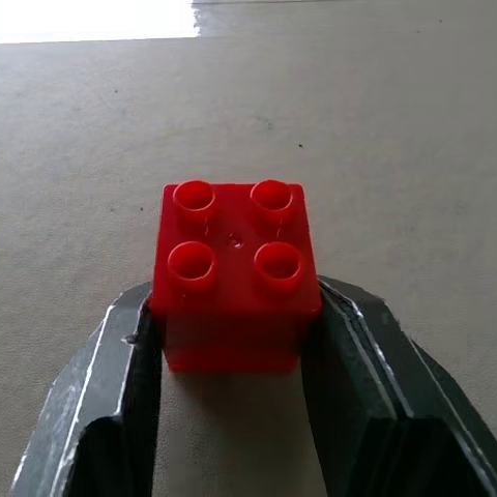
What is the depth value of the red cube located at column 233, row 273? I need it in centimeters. Maybe 7.8 cm.
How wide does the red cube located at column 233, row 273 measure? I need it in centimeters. I'd put it at 3.1 cm.
